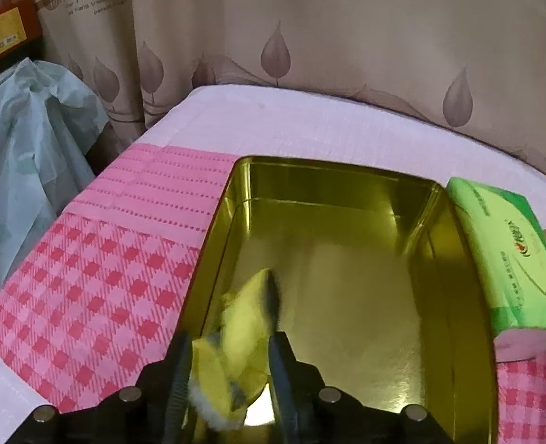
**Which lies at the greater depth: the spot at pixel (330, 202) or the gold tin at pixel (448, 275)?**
The spot at pixel (330, 202)

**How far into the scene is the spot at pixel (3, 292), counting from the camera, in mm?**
182 mm

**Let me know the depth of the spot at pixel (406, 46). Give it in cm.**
33.6 cm

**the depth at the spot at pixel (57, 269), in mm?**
206 mm

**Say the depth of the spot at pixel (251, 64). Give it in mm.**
445 mm

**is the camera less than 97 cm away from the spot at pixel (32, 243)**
Yes

